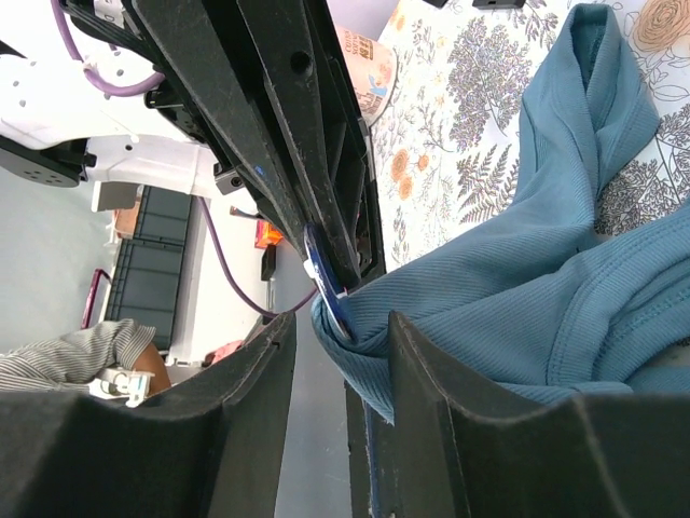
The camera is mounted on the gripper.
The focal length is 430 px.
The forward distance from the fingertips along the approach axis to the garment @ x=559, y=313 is 21 millimeters.
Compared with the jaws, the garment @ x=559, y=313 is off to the right.
